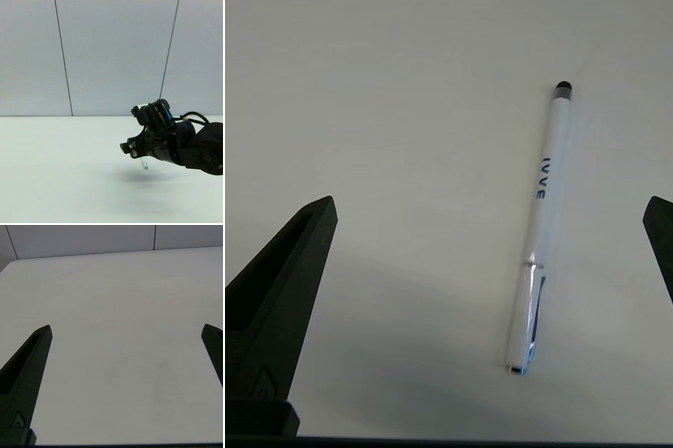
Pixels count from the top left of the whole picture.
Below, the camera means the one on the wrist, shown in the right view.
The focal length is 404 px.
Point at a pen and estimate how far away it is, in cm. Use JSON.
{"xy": [544, 218], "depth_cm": 24.6}
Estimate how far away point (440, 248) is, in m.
0.25
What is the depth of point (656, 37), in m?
0.27
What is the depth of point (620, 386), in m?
0.22
